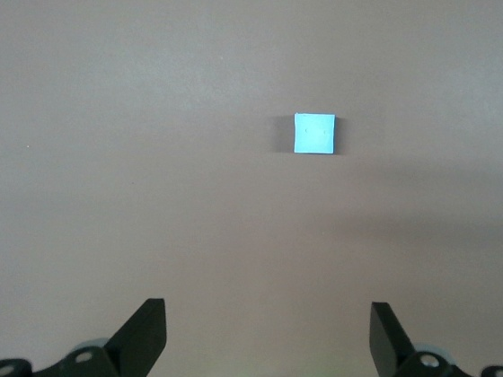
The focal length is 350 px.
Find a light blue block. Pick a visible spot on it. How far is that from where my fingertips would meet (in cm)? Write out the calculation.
Where the fingertips would meet: pixel (268, 322), depth ≈ 16.4 cm
Light blue block: pixel (314, 127), depth ≈ 53.5 cm
Forward = object depth - fingertip depth = 53.5 - 16.4 = 37.1 cm
Right of the fingertips ≈ 4.8 cm
Down from the fingertips ≈ -15.8 cm
Distance = √(forward² + right² + down²) = √(37.1² + 4.8² + (-15.8)²) = 40.6 cm
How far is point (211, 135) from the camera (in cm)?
60.2
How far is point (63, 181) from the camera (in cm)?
62.9
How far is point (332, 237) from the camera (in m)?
0.63
